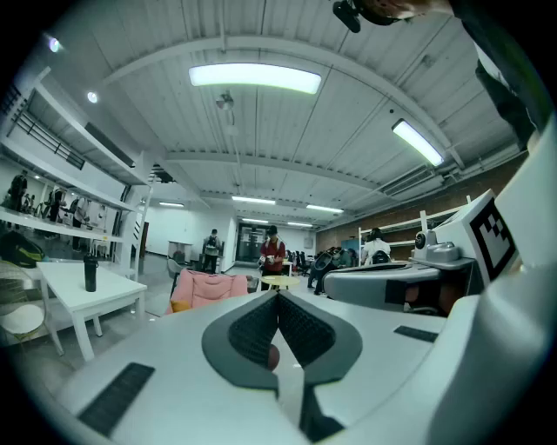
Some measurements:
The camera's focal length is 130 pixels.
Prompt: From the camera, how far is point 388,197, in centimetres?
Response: 327 cm

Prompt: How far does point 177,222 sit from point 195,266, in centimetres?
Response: 192 cm

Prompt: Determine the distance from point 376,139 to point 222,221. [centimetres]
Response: 518 cm

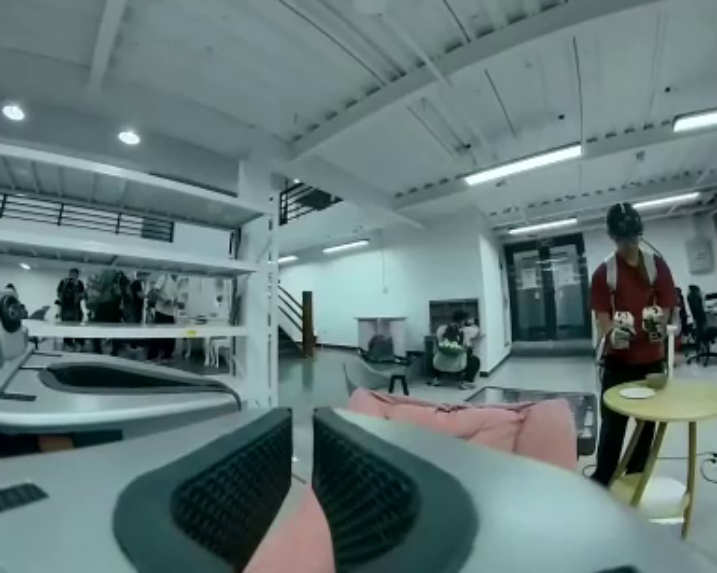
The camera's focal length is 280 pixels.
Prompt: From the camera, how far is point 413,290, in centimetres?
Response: 531 cm

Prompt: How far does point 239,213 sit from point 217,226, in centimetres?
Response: 44 cm

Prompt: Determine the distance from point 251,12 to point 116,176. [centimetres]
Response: 131 cm

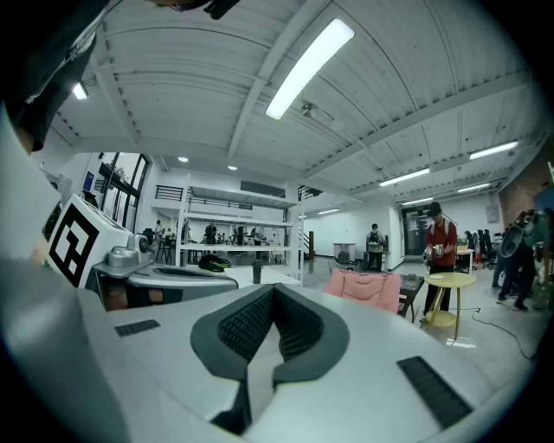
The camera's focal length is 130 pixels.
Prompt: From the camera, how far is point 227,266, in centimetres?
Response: 179 cm

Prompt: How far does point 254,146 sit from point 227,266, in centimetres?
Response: 225 cm

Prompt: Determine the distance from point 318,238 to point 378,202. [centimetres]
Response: 326 cm

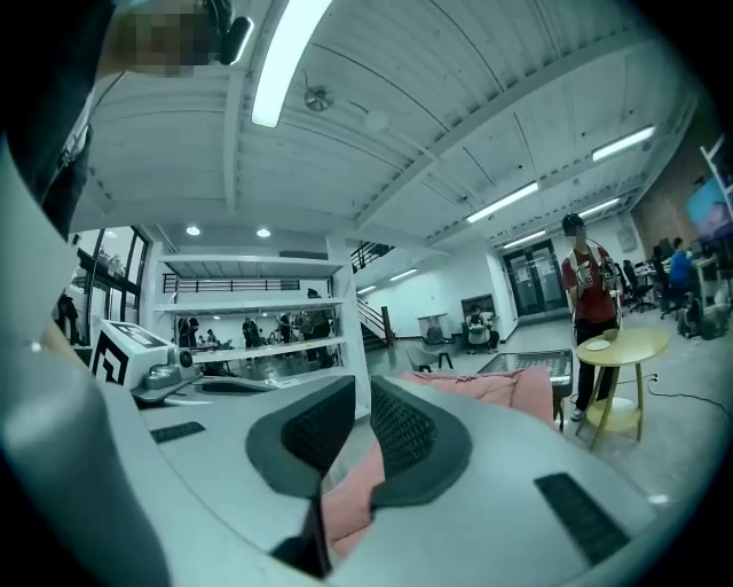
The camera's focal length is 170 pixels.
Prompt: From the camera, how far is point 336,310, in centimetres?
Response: 240 cm

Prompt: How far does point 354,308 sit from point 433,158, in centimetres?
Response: 193 cm

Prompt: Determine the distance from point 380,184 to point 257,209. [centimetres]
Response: 176 cm

